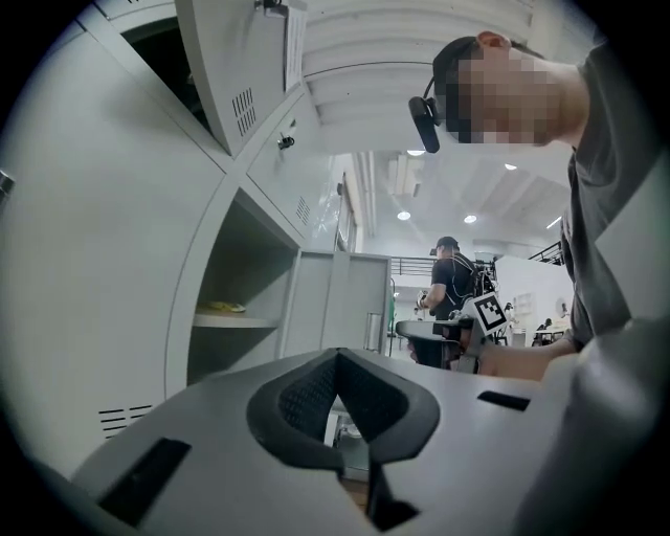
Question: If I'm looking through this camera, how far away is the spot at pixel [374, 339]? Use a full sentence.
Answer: The depth of the spot at pixel [374, 339] is 0.362m.

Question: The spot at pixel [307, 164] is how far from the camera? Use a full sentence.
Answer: The distance between the lens and the spot at pixel [307, 164] is 0.433m.

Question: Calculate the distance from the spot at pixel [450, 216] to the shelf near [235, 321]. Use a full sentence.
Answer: As the crow flies, the spot at pixel [450, 216] to the shelf near [235, 321] is 6.438m.

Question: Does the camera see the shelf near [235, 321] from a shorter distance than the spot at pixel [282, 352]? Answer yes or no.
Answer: yes

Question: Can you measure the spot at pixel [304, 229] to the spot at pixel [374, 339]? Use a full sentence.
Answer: In the real scene, the spot at pixel [304, 229] and the spot at pixel [374, 339] are separated by 0.353m, point to point.

